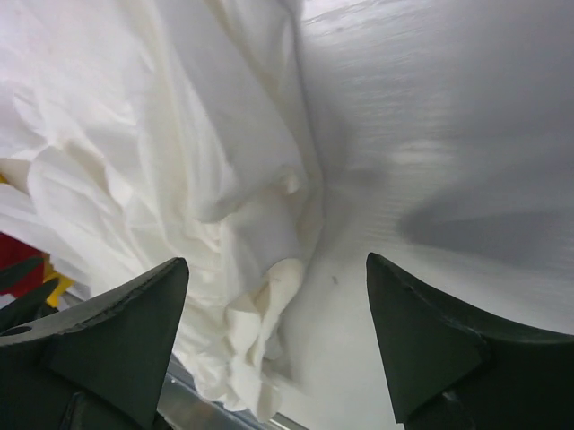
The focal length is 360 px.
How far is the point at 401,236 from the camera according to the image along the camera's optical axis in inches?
6.03

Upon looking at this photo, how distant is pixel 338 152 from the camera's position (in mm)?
147

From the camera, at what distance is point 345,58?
0.12 meters

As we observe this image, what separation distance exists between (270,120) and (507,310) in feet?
0.40

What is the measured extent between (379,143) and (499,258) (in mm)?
62

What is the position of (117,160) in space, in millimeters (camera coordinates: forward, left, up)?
(201, 97, 32)

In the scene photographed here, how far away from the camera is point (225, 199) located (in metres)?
0.13

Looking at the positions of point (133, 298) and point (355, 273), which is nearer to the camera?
point (133, 298)

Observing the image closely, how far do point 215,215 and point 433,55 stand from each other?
9.3 centimetres

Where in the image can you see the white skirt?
(179,134)

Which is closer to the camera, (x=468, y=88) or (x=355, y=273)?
(x=468, y=88)

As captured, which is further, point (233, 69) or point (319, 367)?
point (319, 367)

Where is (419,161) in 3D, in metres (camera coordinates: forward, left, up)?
(0.129, -0.047, 0.020)

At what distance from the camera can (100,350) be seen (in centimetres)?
8.0

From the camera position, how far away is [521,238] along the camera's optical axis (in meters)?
0.12

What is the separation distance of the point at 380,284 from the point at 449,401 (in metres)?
0.06

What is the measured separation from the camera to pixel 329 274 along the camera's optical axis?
0.652ft

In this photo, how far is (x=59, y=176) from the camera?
0.768ft
